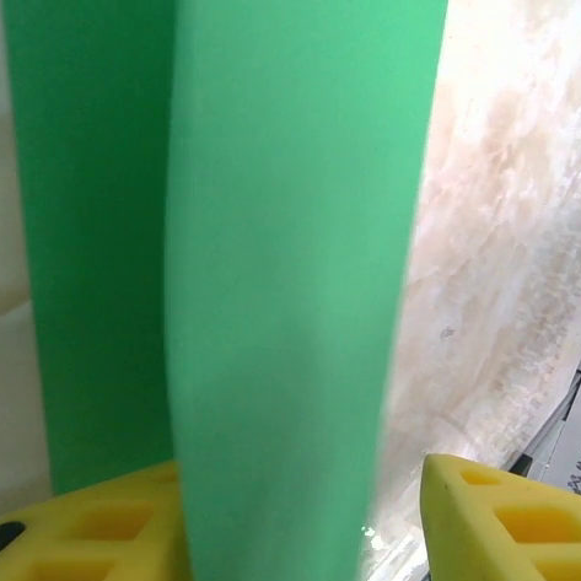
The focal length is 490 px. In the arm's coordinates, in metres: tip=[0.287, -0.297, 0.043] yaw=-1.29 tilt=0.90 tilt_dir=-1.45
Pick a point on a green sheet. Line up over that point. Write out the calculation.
Green sheet: at (89, 60)
Where the gripper would land: (230, 408)
Gap right in the picture ≈ -0.013 m
Gap up in the picture ≈ 0.071 m
Picture right, in the arm's axes = (cos(yaw), sin(yaw)) = (cos(-1.29), sin(-1.29)) = (0.277, -0.961)
Picture up, in the arm's axes = (-sin(yaw), cos(yaw)) = (0.961, 0.277)
Move = gap right * picture right + gap up * picture up = -0.013 * (0.277, -0.961) + 0.071 * (0.961, 0.277) = (0.065, 0.032) m
New position = tip + move = (0.287, -0.297) + (0.065, 0.032) = (0.352, -0.265) m
Length of the move = sqrt(0.065^2 + 0.032^2) = 0.072 m
Already lined up (within 0.02 m)? 0.072 >= 0.02, so no
